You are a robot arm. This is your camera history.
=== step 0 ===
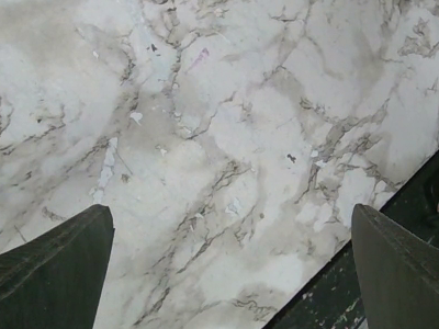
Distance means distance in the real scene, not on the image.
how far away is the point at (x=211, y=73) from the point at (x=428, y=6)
306 mm
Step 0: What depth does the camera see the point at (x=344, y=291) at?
399 mm
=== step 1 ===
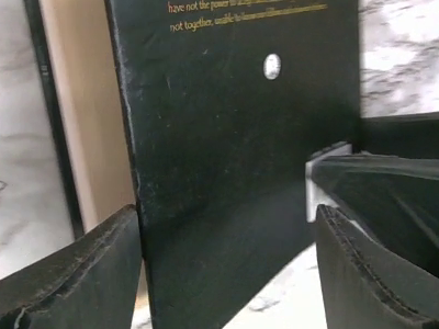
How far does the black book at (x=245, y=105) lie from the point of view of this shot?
175 mm
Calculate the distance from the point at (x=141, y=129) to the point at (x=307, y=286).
173 mm
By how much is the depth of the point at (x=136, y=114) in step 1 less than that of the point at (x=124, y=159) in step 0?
151 mm
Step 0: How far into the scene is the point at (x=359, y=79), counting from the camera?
423 mm
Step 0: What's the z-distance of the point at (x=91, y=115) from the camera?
281 mm
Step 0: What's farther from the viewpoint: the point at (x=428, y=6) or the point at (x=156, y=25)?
The point at (x=428, y=6)
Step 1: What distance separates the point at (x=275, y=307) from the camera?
264 mm
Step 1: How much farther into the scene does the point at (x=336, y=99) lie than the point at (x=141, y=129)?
79 mm
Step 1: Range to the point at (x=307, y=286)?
275 mm
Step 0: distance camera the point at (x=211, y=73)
331 mm
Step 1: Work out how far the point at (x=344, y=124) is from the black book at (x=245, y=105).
78 mm
